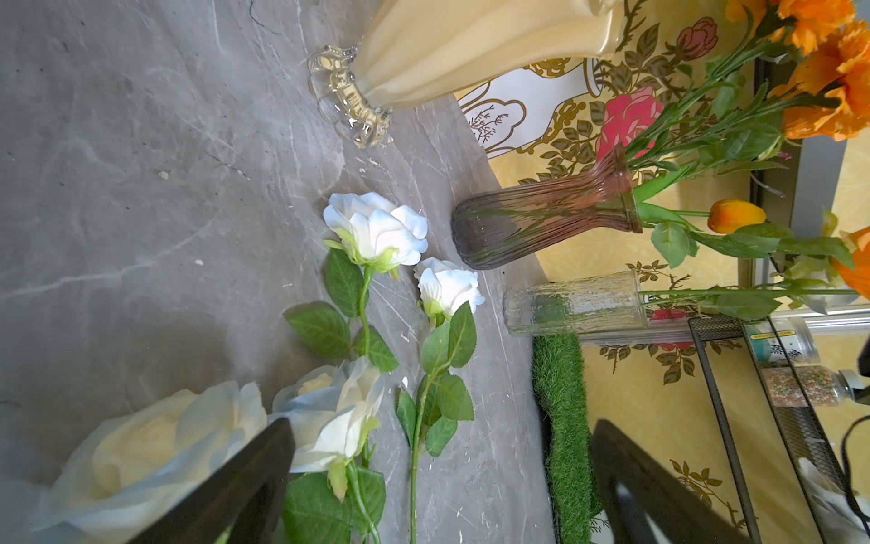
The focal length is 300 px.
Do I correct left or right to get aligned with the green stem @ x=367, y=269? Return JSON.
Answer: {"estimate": "left"}
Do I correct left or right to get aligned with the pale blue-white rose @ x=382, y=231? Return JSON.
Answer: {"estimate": "left"}
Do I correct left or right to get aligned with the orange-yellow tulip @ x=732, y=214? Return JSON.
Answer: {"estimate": "right"}
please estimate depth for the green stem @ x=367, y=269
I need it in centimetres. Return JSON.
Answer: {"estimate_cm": 26.0}
